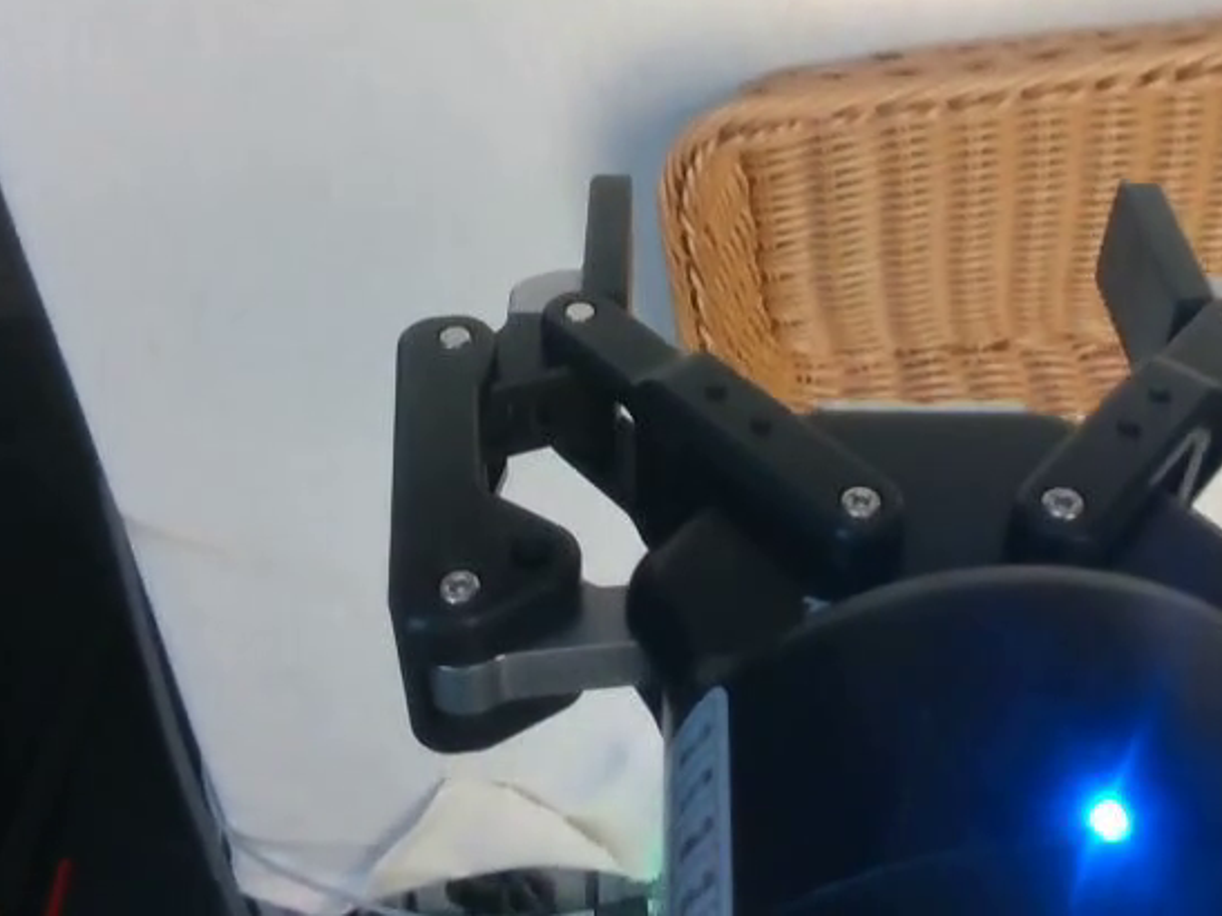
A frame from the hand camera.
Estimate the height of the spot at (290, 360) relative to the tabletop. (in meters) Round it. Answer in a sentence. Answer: Its height is 0.00 metres.
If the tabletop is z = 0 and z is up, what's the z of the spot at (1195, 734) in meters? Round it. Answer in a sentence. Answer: Its height is 0.39 metres.
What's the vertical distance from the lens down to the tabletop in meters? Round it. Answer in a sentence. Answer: The camera is at 0.45 metres.
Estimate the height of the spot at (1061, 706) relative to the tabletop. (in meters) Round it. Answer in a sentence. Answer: It's 0.39 metres up.
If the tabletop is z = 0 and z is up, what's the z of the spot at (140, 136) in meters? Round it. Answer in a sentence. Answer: It's 0.00 metres up.
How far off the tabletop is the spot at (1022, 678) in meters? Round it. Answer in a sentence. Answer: Its height is 0.39 metres.
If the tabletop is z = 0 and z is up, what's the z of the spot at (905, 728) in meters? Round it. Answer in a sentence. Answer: It's 0.39 metres up.
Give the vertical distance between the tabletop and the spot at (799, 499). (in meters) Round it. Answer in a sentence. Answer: It's 0.36 metres up.
